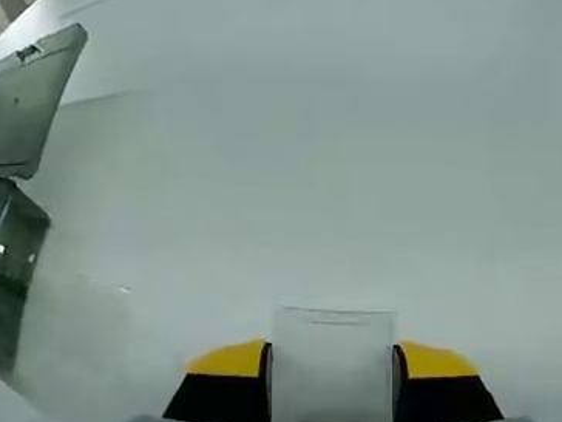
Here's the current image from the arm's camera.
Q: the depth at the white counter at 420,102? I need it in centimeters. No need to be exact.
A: It's 18 centimeters away.
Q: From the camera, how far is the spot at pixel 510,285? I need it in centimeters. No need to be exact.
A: The camera is 12 centimeters from the spot at pixel 510,285.
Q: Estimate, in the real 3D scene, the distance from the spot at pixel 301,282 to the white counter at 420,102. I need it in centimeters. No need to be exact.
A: 13 centimeters
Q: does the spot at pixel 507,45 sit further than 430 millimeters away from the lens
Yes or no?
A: No
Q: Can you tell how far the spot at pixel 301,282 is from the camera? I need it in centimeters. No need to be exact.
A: Roughly 14 centimeters.
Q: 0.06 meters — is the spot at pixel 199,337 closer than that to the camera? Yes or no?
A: No
